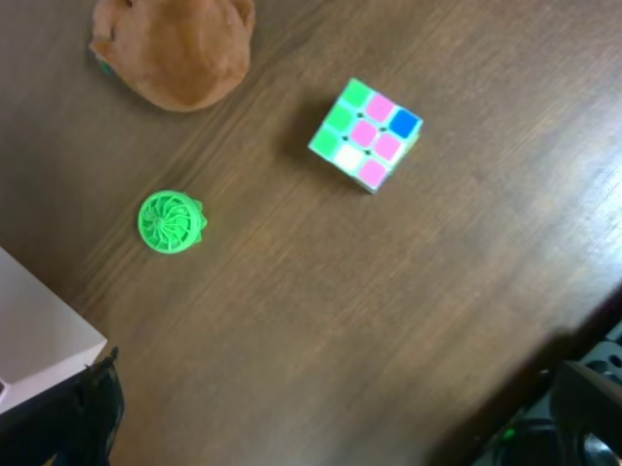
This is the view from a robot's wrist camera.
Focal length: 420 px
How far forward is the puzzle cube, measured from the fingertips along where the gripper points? 21 centimeters
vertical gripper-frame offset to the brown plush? Up by 7 centimeters
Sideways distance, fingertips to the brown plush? Left by 10 centimeters
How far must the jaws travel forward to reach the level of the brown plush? 23 centimeters
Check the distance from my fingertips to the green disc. 28 centimeters
